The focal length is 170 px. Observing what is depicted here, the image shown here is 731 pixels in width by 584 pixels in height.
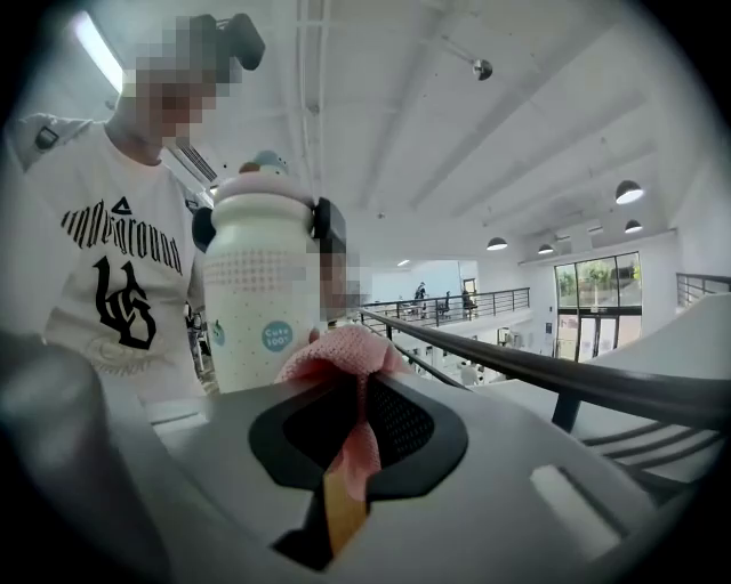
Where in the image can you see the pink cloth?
[339,353]

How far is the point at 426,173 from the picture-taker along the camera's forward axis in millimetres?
3174

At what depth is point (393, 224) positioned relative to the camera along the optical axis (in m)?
4.748

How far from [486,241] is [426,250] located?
2.127 m

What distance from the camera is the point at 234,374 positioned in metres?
0.078

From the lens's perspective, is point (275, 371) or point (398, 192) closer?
point (275, 371)

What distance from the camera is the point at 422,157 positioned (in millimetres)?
2732

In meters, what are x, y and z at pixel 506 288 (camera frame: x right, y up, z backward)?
(4.987, -0.109, -5.177)

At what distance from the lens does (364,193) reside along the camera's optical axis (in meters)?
3.772

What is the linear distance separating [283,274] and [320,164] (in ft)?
10.469

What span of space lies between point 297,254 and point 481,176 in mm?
4510

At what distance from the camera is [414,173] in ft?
10.458

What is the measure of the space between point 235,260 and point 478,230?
625.8 cm

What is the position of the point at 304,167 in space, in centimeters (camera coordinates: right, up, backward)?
(-103.8, 197.1, -246.6)

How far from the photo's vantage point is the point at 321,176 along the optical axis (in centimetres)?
277.6

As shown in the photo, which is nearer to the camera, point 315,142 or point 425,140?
point 315,142

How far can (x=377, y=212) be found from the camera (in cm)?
459.9

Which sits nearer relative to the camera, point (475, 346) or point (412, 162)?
point (475, 346)
